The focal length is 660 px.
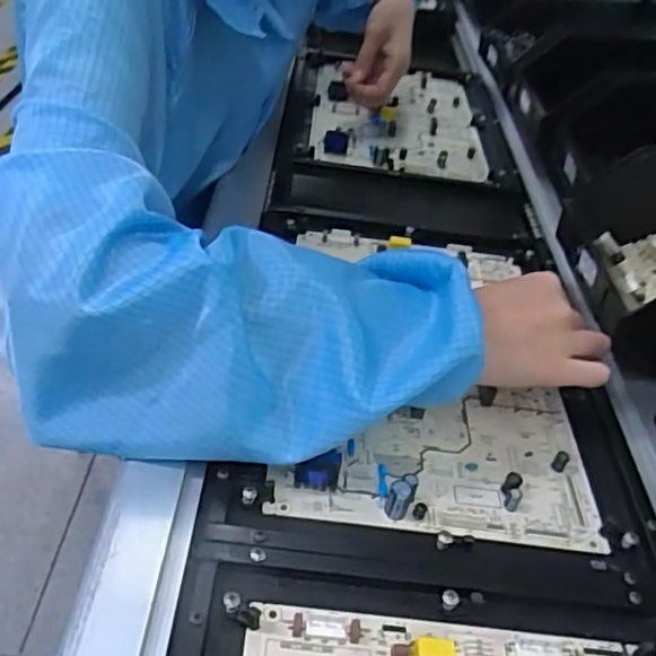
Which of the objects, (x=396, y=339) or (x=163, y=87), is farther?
(x=163, y=87)

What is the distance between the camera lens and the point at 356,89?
72.2 centimetres

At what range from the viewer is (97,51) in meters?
0.38

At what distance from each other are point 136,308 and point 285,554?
150mm

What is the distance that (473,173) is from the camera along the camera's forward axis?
0.72m

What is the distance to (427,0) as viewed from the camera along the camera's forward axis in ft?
4.10

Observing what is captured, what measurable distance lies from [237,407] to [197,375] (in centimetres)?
2.8

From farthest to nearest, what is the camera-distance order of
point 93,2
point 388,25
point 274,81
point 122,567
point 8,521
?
point 8,521 > point 388,25 > point 274,81 > point 93,2 > point 122,567

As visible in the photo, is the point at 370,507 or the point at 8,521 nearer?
the point at 370,507

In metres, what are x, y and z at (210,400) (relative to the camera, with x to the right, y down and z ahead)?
(-0.064, 0.039, 0.361)

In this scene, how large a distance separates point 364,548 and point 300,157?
42.4 centimetres

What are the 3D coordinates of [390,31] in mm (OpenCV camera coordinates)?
(67, -321, 702)

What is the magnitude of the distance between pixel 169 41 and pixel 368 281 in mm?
228

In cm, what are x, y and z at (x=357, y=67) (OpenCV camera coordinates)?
(3.2, -28.5, 71.1)

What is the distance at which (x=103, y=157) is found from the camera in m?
0.37

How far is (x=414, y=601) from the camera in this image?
35.2 centimetres

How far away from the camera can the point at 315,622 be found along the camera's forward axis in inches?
13.26

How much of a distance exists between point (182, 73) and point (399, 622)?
39.5 centimetres

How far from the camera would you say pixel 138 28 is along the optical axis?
0.42 metres

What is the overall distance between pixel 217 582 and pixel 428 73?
76.5 cm

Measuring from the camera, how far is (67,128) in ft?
1.21

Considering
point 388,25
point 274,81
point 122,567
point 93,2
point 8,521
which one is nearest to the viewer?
point 122,567

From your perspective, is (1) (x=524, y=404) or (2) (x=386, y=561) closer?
(2) (x=386, y=561)
